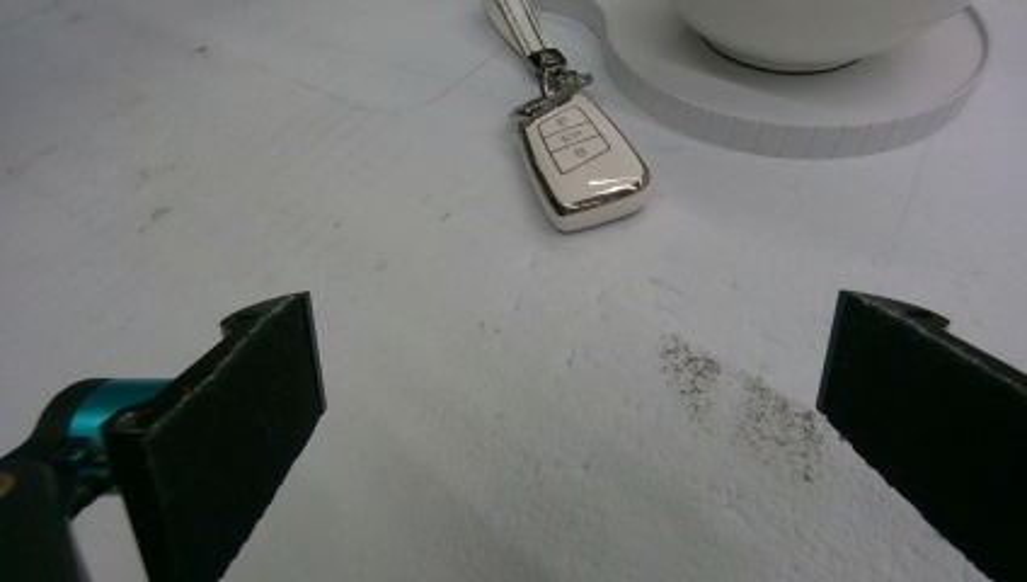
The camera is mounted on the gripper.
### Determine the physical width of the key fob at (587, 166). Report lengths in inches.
approximately 1.6 in

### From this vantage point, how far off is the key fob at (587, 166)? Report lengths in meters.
approximately 0.196 m

